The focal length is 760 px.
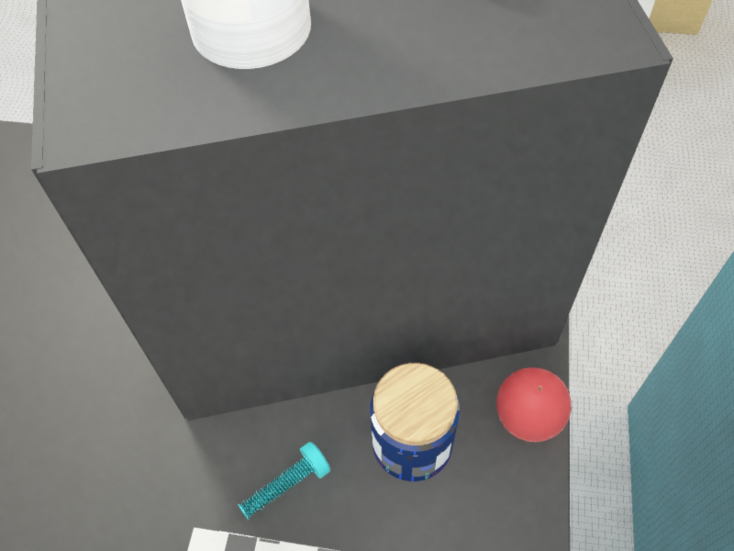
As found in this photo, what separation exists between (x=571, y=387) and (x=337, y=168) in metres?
1.282

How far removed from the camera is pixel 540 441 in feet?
2.644

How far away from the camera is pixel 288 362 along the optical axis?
2.576 ft

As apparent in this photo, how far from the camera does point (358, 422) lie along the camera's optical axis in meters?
0.848

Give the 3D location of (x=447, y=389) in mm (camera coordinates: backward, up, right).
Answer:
(-736, -111, 78)

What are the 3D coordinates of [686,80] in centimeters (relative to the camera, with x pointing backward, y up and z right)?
(-218.5, 56.0, 91.9)

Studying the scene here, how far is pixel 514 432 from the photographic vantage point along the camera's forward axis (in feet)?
2.623

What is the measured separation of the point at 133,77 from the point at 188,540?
1.585ft

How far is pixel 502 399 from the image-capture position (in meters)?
0.802

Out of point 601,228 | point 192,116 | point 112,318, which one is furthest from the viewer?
point 112,318

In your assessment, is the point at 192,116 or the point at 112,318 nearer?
the point at 192,116

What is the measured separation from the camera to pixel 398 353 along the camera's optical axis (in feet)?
2.694

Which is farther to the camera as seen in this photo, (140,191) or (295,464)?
(295,464)

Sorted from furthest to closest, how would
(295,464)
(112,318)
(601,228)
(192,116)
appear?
(112,318) > (295,464) > (601,228) > (192,116)

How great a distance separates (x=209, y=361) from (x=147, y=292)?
14.3 cm

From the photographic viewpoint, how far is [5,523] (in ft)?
2.620

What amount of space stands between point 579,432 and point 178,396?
1.084 meters

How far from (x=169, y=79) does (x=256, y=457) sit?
1.474 ft

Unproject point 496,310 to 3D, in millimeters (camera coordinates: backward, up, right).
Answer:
(-786, -37, 134)

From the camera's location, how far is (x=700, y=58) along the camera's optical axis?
2231 millimetres

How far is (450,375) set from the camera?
0.876m

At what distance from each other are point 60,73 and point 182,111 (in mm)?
100
